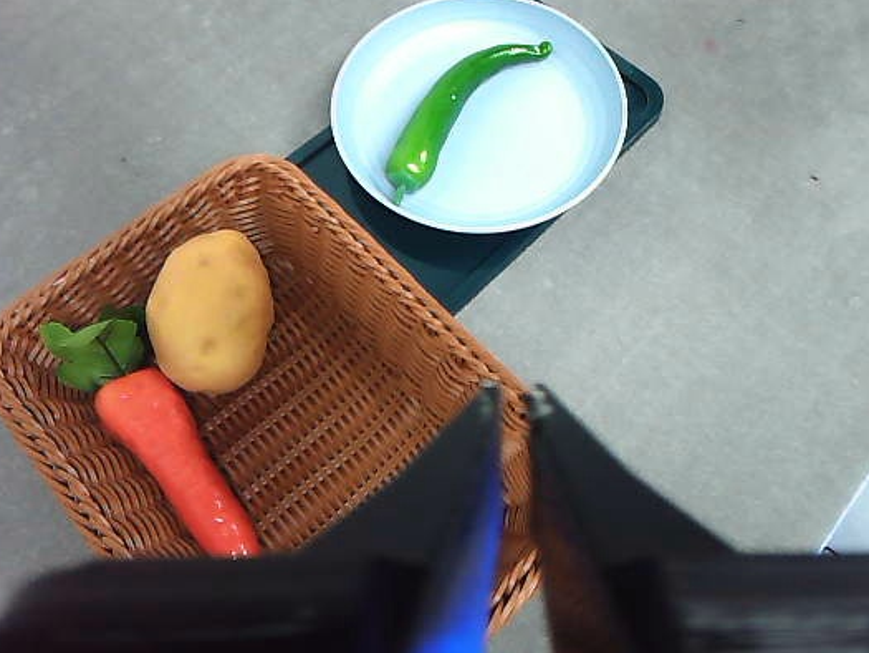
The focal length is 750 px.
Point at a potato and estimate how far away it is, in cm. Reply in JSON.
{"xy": [211, 310], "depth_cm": 39.3}
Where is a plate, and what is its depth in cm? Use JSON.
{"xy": [545, 148], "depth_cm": 52.5}
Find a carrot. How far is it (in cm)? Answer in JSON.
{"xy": [172, 448], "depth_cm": 38.4}
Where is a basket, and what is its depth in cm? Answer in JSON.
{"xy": [371, 390], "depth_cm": 43.4}
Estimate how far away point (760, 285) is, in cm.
48.4
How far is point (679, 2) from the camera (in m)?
0.597
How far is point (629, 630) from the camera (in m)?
0.062
